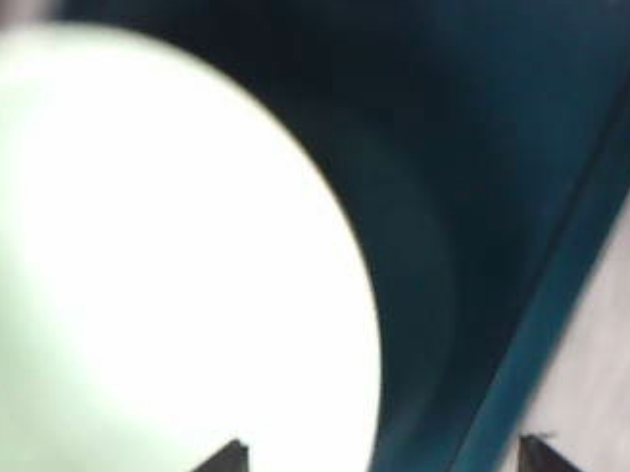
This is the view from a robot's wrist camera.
distance from camera to the point at [52, 313]? Round it.
The depth is 24 centimeters.
What distance separates the point at [248, 118] from the camera? Round it.
18 centimeters.
Please estimate how far the point at [242, 424] lies from the point at [446, 271]. Round it.
They're about 7 centimeters apart.
The point at [41, 47] vs the point at [242, 424], which is nearer the lens?
The point at [41, 47], it seems.
Need to know the nearer one: the point at [6, 79] or the point at [446, 271].
It's the point at [6, 79].
How far off is the point at [433, 409] from whoever took this picture? Round it.
23 centimeters from the camera.
Say how far the point at [52, 313] is from the point at [248, 118]. Round it.
My estimate is 9 centimeters.
